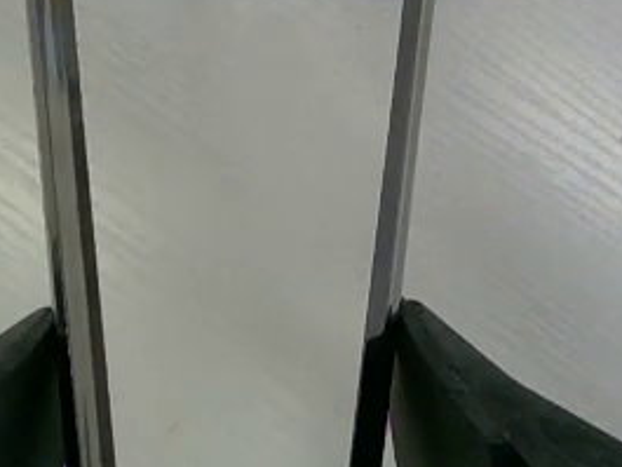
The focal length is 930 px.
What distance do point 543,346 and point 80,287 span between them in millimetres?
136

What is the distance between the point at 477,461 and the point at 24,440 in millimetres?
58

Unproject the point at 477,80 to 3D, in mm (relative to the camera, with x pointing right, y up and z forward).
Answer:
(46, 43, 260)

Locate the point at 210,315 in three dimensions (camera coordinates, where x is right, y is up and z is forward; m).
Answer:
(-0.030, -0.024, 0.274)

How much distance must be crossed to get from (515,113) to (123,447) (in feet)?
0.500

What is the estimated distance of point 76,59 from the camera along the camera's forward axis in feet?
0.859

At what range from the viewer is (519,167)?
10.39 inches

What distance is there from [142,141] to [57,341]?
14.0cm

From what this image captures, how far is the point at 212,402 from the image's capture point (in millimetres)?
279

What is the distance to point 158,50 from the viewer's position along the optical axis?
0.261 meters

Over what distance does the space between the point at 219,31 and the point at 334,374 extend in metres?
0.105

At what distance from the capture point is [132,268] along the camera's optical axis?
0.272 m

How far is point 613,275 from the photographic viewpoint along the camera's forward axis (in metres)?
0.269

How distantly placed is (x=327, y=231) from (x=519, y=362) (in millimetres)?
68

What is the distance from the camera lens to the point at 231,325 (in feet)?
0.901

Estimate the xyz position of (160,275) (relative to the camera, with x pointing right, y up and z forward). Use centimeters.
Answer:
(-4.4, -1.2, 27.3)

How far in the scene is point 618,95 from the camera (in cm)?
26.0

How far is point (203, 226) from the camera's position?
269 mm
